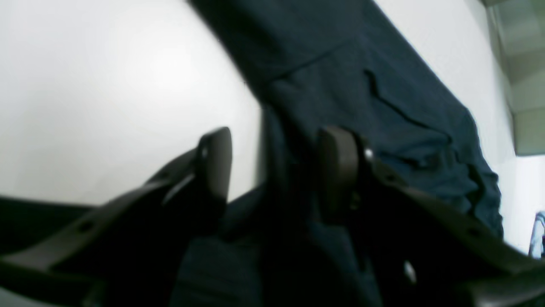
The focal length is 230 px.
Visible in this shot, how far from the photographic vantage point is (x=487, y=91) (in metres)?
0.396

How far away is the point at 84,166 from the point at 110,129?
1.7cm

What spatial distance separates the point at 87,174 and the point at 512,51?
79.8cm

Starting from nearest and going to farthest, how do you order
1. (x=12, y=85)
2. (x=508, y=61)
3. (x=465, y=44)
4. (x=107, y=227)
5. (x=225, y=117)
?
(x=107, y=227) < (x=12, y=85) < (x=225, y=117) < (x=465, y=44) < (x=508, y=61)

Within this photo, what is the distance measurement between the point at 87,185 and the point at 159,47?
0.067 metres

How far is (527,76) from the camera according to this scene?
1.651ft

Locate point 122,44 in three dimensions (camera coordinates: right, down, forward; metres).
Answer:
(-0.067, -0.048, 0.099)

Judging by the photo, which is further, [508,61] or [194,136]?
[508,61]

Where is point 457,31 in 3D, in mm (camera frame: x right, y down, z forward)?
(268, -185, 340)

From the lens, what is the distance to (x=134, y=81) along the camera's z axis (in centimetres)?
10.0

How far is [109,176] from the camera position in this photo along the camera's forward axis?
0.294 feet

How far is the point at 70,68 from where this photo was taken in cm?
8.8

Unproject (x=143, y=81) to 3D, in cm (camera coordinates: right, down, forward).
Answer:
(-5.9, -3.3, 10.2)

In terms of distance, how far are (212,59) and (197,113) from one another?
3.1 cm

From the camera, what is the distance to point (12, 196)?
0.248 ft

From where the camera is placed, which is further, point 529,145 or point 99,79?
point 529,145

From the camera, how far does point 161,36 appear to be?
108 mm

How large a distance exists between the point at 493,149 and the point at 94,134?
1.740 ft

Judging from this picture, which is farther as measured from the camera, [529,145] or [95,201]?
[529,145]

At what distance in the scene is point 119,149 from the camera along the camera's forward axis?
93mm

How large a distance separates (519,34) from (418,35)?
493 mm

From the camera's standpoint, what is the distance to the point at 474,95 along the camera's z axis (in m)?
0.354

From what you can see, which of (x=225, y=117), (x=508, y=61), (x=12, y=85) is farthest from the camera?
(x=508, y=61)
